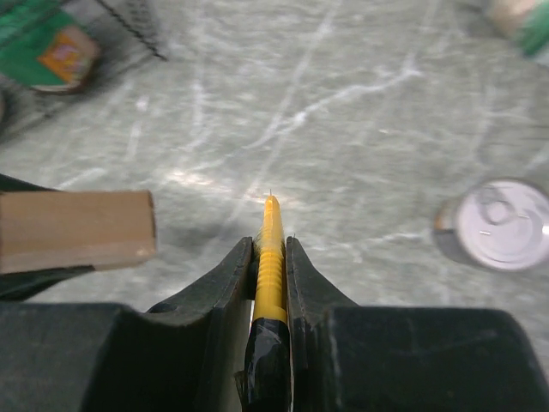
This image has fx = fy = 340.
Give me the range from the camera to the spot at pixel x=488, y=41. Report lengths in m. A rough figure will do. 0.38 m
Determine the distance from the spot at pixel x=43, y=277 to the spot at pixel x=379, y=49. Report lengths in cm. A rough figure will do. 42 cm
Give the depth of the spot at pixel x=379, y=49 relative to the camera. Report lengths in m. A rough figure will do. 0.41 m
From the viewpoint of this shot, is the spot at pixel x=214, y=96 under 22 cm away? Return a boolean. false
